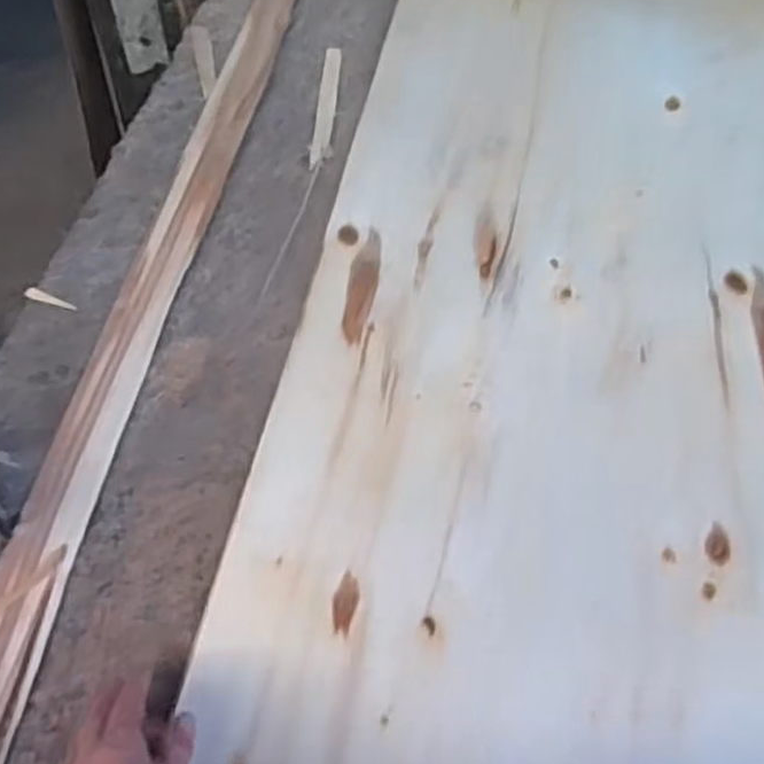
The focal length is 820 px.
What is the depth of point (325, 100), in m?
0.996
